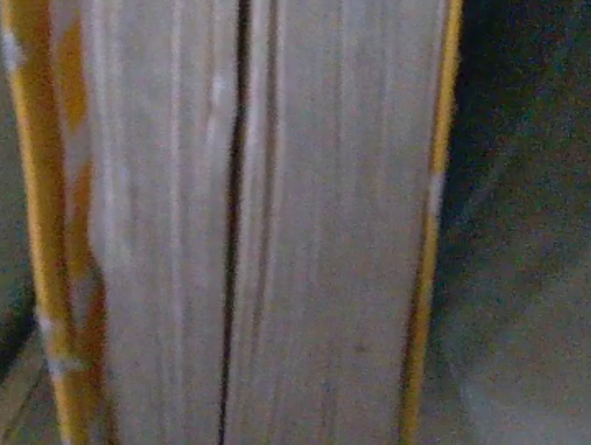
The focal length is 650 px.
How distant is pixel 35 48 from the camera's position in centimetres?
4.8

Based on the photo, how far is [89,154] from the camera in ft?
0.165

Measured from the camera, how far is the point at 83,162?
0.165ft

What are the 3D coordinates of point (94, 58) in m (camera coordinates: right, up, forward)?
(-0.015, 0.012, 0.048)

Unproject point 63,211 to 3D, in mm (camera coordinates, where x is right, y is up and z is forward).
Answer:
(-19, 1, 50)

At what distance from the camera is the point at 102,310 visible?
0.051 m

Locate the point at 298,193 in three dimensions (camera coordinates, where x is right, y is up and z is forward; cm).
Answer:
(0.0, 0.2, 5.0)

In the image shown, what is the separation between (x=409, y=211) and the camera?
5.2 cm

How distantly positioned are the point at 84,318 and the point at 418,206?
0.028 meters

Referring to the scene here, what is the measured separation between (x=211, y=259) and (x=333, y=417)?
17 millimetres

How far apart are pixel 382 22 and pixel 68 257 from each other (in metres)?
0.031

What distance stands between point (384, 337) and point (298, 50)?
0.024 m

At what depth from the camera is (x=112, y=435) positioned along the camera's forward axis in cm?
5.3

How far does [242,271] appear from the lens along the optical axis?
0.166ft

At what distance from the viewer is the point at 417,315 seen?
0.053 meters

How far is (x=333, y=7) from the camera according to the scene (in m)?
0.049
